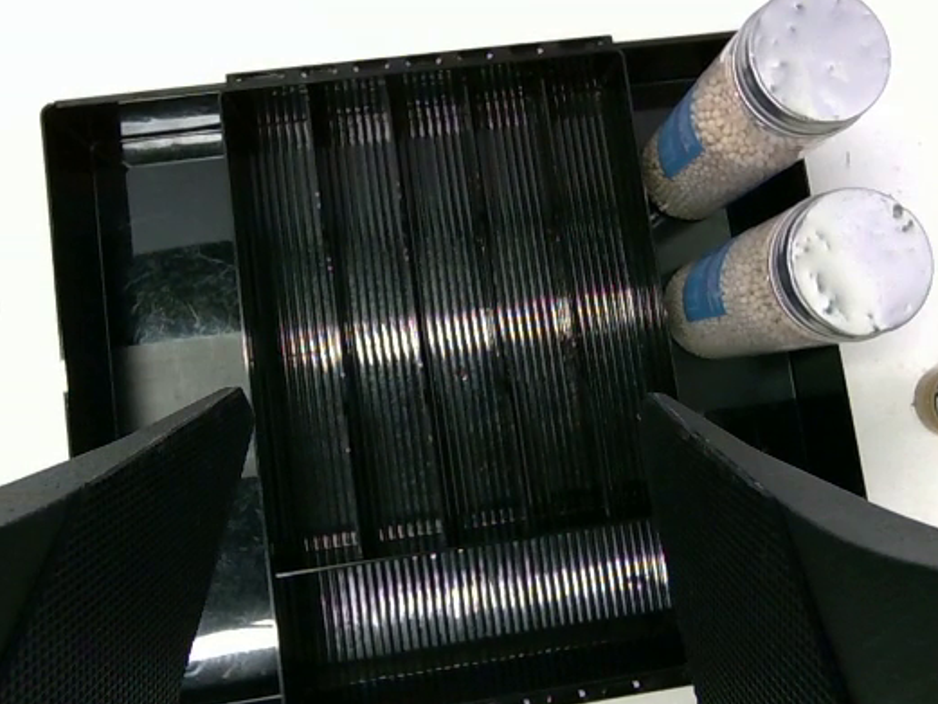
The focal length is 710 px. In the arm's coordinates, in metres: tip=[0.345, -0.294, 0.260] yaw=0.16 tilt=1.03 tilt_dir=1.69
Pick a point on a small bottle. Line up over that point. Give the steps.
Small bottle: pixel (805, 65)
Going straight down, the gripper lands at: (431, 418)
Gap right in the image ~ 0.137 m
Gap up in the image ~ 0.133 m
Image right, in the arm's axes = (cos(yaw), sin(yaw)) = (cos(0.16), sin(0.16)) = (0.987, 0.159)
Image up, in the arm's axes = (-sin(yaw), cos(yaw)) = (-0.159, 0.987)
Move = gap right * image right + gap up * image up = 0.137 * (0.987, 0.159) + 0.133 * (-0.159, 0.987) = (0.114, 0.153) m
Target = tip + move = (0.345, -0.294) + (0.114, 0.153) = (0.459, -0.141) m
Distance to move = sqrt(0.114**2 + 0.153**2) = 0.191 m
Lined up before the move (within 0.02 m)? 0.191 >= 0.02, so no
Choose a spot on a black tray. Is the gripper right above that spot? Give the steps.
Black tray: pixel (413, 249)
Going straight down, the gripper lands at: (431, 418)
Gap right in the image ~ -0.012 m
Gap up in the image ~ 0.093 m
Image right, in the arm's axes = (cos(yaw), sin(yaw)) = (cos(0.16), sin(0.16)) = (0.987, 0.159)
Image up, in the arm's axes = (-sin(yaw), cos(yaw)) = (-0.159, 0.987)
Move = gap right * image right + gap up * image up = -0.012 * (0.987, 0.159) + 0.093 * (-0.159, 0.987) = (-0.027, 0.090) m
Target = tip + move = (0.345, -0.294) + (-0.027, 0.090) = (0.318, -0.204) m
Distance to move = sqrt((-0.027)**2 + 0.090**2) = 0.094 m
Lined up (within 0.02 m)? 0.094 >= 0.02, so no
